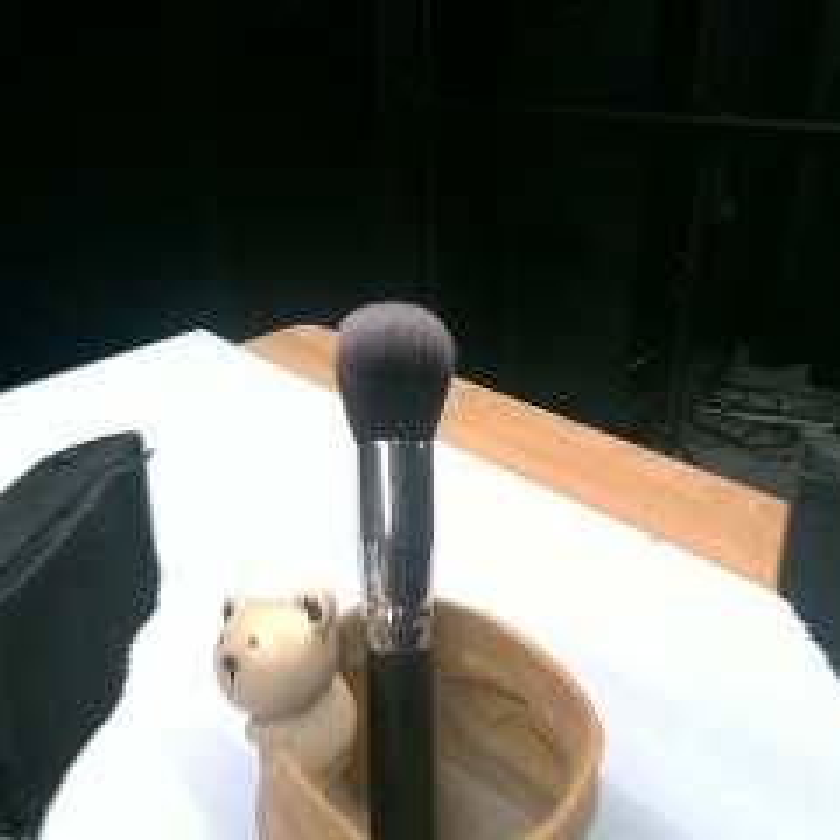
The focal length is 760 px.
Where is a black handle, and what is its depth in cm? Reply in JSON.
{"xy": [400, 673], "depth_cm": 17.7}
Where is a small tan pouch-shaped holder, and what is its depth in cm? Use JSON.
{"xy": [519, 736], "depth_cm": 20.0}
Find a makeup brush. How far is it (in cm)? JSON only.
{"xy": [397, 348], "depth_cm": 18.8}
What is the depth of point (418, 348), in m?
0.19
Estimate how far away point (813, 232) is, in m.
1.79
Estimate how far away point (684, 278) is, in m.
1.45
